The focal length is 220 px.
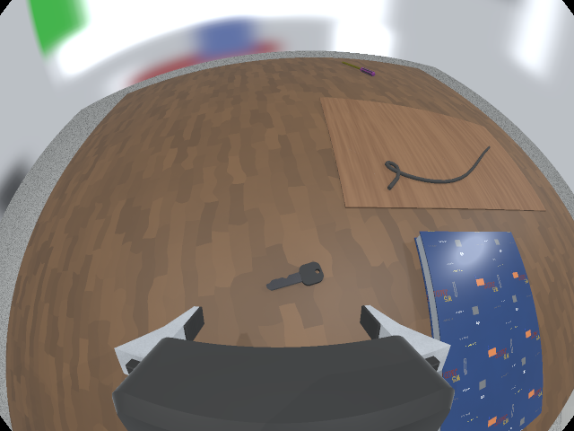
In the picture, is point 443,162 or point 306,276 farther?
point 443,162

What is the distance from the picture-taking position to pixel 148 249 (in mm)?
191

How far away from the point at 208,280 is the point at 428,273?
0.637 feet

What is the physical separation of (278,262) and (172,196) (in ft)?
0.498

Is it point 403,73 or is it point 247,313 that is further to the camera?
point 403,73

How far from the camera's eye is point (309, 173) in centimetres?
24.8

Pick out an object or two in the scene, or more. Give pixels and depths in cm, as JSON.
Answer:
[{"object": "book", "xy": [476, 323], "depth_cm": 12.2}, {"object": "key", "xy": [301, 276], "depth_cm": 17.1}, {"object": "screwdriver", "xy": [361, 70], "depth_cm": 50.9}]

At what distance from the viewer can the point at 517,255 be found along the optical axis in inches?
6.03

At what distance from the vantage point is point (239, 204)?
0.223m

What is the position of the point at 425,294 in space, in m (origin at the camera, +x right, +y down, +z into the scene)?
(0.123, 0.070, 0.158)

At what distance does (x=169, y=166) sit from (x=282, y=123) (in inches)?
7.18

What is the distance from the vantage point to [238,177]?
0.247m

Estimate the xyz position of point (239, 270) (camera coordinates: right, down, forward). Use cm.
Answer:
(-4.0, 4.7, 17.9)

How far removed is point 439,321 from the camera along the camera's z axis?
0.130 meters

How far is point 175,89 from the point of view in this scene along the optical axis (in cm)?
48.2

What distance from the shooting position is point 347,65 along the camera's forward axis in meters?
0.555

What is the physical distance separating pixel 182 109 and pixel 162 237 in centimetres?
31.6

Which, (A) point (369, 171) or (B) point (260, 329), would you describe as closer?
(B) point (260, 329)
